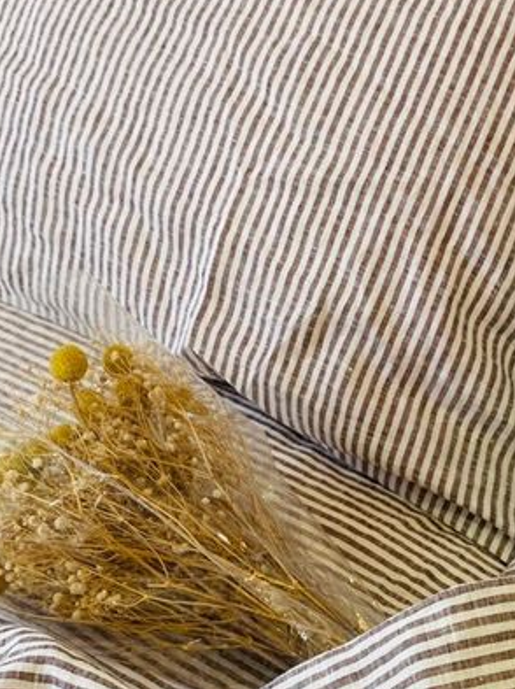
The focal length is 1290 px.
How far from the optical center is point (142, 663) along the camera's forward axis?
0.74 meters

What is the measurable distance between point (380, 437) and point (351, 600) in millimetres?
135

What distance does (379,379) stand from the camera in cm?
85

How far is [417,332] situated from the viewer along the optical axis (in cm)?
84

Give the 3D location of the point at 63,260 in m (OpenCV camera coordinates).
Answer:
(-0.14, -0.06, 0.97)

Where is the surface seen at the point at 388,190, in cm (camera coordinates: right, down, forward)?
(9, -10, 85)

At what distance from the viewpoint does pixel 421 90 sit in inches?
33.6

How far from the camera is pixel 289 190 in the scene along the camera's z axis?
871 mm

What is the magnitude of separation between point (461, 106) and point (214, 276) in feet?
0.67

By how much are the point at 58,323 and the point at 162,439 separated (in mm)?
319

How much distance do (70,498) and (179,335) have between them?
24 centimetres

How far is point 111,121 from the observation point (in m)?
0.94

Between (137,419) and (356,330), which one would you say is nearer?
(137,419)

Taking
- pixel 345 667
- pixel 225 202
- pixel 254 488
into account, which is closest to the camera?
pixel 345 667

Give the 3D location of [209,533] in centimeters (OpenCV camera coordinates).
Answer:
(-3, 10, 71)

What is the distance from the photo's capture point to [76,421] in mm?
708

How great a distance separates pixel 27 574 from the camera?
2.35ft

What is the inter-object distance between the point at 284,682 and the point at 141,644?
0.40ft

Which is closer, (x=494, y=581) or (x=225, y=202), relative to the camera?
(x=494, y=581)

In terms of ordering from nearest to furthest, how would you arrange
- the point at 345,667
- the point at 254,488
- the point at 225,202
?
the point at 345,667
the point at 254,488
the point at 225,202

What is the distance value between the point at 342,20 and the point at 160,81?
139 millimetres

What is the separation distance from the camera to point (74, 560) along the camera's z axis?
703mm
